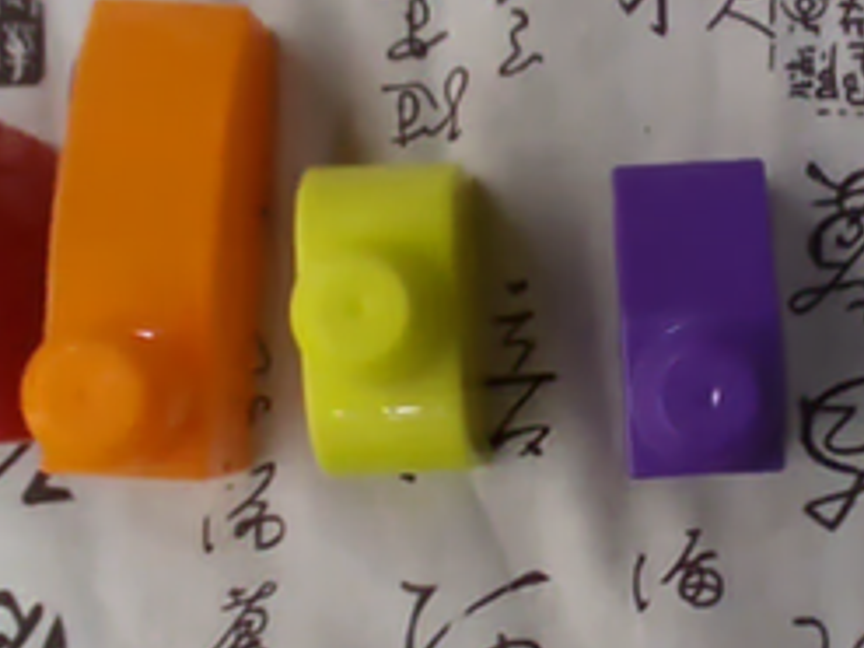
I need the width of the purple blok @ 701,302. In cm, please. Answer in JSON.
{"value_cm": 2.9}

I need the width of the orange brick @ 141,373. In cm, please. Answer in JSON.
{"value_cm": 3.9}

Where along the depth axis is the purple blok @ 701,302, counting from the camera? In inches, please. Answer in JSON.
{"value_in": 11.8}

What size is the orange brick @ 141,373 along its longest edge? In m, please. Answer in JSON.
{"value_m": 0.094}

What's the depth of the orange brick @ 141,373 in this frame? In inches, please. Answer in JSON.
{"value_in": 11.0}

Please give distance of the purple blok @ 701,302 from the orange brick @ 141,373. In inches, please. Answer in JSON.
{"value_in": 4.1}

